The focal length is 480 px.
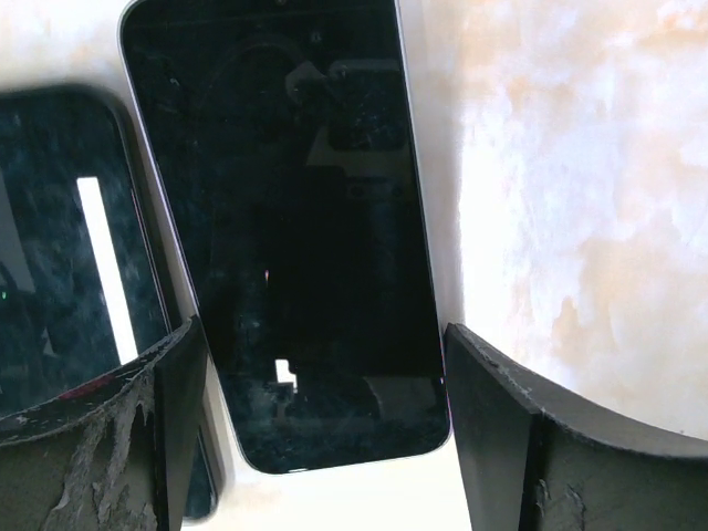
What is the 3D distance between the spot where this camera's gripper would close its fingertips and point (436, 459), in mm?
61

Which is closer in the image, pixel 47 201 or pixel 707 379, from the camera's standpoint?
pixel 47 201

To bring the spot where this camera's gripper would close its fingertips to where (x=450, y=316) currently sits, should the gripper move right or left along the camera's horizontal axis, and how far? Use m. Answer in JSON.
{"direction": "right", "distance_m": 0.038}

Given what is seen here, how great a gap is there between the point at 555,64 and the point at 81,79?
0.130 metres

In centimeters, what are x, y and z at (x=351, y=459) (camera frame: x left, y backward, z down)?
(0.1, -15.9, 6.5)

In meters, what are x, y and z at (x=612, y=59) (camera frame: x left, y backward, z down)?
(-0.070, -0.130, -0.056)

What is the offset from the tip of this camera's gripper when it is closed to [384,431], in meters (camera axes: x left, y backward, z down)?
(-0.018, -0.007, 0.033)

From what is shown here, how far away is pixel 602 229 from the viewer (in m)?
0.143

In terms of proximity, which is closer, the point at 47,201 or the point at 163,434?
the point at 163,434

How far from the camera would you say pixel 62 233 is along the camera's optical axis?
0.440 ft

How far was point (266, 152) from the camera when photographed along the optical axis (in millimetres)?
125

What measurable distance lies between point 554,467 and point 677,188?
0.344ft

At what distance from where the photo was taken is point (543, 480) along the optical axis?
0.259 ft

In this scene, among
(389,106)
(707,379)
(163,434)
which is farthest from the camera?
(707,379)

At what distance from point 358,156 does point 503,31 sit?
51 mm

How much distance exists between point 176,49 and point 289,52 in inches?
1.09

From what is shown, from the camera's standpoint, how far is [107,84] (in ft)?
0.427

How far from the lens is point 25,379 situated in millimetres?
149

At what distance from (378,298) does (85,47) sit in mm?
107

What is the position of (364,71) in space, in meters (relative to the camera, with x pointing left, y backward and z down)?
(-0.003, -0.119, -0.048)

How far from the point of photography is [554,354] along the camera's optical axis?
155 millimetres

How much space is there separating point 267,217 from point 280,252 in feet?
0.035

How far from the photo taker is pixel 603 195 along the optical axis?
5.52 inches

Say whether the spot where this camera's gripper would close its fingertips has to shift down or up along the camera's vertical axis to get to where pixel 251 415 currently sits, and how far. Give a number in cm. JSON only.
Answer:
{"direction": "down", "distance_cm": 2.7}

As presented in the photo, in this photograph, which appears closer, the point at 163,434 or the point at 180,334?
the point at 163,434

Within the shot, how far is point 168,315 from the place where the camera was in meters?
0.143

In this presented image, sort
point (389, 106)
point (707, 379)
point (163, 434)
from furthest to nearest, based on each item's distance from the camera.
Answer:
1. point (707, 379)
2. point (389, 106)
3. point (163, 434)
